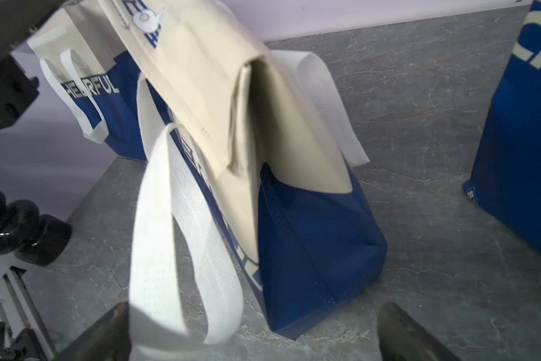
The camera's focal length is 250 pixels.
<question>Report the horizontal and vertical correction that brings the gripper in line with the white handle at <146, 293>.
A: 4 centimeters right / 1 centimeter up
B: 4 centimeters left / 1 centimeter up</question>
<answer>B</answer>
